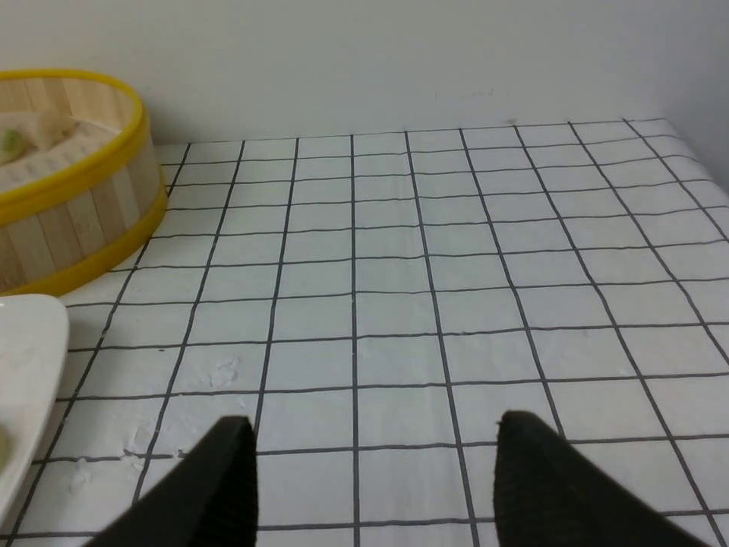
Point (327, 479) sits 28.7 cm from the camera.
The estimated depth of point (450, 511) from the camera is 27.3 cm.
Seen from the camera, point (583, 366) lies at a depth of 34.1 cm.
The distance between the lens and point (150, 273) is 41.5 cm.
